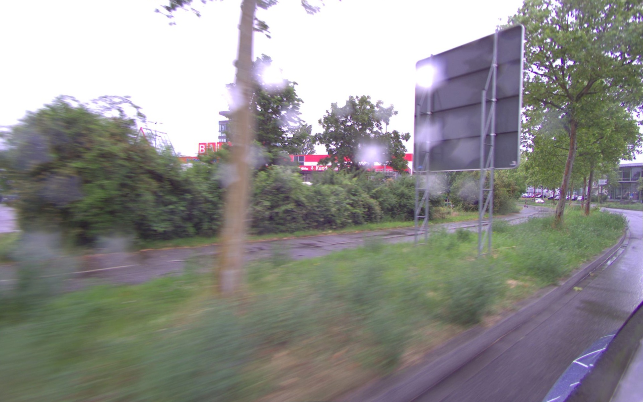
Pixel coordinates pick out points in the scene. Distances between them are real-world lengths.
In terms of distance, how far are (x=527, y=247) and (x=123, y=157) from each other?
10.5m

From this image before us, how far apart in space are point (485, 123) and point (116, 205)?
29.4ft

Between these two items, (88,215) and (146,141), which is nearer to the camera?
(88,215)

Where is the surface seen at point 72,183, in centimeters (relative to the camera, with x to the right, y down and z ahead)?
(-675, -36, 918)

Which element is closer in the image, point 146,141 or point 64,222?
point 64,222

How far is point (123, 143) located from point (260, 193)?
4799 millimetres

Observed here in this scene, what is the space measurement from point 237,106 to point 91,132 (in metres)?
6.83

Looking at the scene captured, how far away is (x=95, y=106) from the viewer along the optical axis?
8.88 metres

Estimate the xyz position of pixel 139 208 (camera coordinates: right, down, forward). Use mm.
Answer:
(-4689, 299, 8762)

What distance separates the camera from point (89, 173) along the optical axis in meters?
8.16

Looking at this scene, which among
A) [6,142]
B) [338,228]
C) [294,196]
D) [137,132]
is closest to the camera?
[6,142]

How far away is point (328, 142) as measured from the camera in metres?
23.7

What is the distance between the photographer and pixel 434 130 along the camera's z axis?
30.0ft

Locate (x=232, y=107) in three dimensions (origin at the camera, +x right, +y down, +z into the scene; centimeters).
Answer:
(-92, -95, 364)

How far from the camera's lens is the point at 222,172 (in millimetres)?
10779

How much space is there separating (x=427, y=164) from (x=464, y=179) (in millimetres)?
21971

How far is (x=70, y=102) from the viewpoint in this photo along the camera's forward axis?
859cm

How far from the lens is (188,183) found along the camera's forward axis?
10.1m

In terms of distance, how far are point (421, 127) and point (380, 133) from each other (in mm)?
14221

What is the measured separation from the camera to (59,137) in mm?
8126

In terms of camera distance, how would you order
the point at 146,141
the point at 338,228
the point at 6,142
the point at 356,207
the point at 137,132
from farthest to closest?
1. the point at 356,207
2. the point at 338,228
3. the point at 137,132
4. the point at 146,141
5. the point at 6,142

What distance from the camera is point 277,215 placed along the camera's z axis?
40.0 ft
